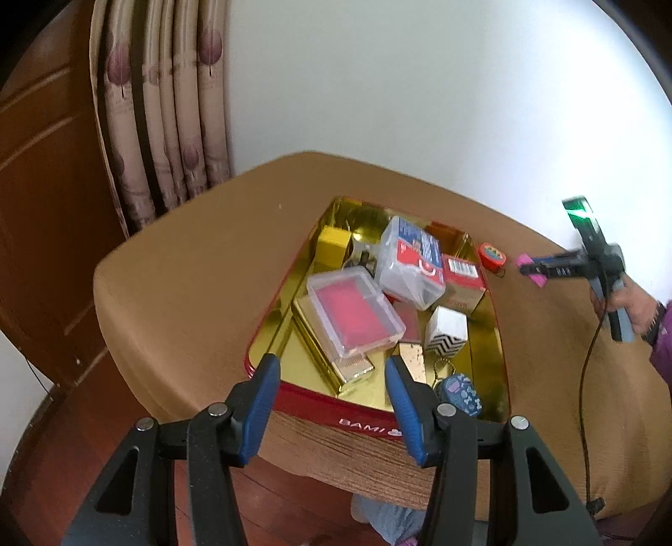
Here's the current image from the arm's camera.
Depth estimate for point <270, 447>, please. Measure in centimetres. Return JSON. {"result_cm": 16.8}
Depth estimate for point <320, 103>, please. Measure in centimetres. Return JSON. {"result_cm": 57.2}
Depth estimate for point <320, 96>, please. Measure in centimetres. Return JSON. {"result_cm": 55.8}
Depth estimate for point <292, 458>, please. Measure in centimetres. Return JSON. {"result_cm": 16.4}
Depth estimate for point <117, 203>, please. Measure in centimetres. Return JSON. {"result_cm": 54.3}
